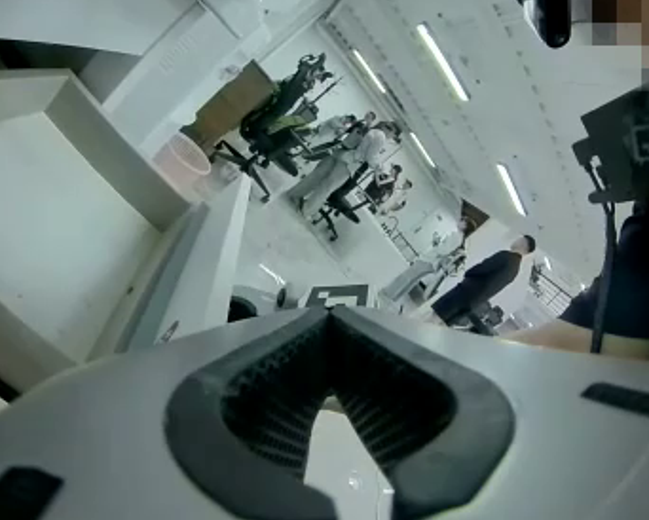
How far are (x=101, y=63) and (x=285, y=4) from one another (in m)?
0.747

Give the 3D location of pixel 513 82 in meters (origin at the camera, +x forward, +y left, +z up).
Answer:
(2.580, -2.282, 1.950)

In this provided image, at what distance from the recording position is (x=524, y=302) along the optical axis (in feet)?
17.932

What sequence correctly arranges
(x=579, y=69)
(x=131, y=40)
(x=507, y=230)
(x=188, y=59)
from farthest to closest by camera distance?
(x=507, y=230) → (x=579, y=69) → (x=188, y=59) → (x=131, y=40)

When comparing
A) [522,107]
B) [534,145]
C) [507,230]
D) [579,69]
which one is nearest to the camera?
[579,69]

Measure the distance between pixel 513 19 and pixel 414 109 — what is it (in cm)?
352.6

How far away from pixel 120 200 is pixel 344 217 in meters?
3.621

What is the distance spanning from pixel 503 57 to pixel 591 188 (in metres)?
2.030

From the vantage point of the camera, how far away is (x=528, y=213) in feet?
16.430

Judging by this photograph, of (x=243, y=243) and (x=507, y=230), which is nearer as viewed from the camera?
(x=243, y=243)

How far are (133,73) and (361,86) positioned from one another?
594.4cm

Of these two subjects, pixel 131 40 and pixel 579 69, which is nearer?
pixel 131 40

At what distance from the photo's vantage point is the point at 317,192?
3.429 m

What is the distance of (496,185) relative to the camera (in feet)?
17.553

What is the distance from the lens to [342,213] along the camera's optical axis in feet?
12.323

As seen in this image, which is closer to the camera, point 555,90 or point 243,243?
point 243,243

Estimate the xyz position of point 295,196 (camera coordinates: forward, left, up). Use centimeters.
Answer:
(343.6, 36.1, 75.9)

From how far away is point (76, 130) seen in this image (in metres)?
0.263

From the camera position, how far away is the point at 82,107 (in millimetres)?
247

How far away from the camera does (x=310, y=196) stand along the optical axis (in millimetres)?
3442

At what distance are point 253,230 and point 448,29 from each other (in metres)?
3.438

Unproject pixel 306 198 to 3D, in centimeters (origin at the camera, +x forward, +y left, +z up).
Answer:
(345.0, 22.2, 73.9)

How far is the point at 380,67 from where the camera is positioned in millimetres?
4750
